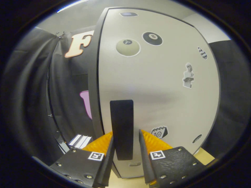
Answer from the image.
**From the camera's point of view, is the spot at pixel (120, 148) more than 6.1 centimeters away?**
Yes

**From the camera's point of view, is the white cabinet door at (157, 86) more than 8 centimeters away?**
Yes

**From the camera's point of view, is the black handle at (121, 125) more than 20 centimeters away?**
No

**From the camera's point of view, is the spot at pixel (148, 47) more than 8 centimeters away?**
Yes

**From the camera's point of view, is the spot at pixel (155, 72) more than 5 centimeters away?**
Yes

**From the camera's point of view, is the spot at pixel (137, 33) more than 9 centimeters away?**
Yes

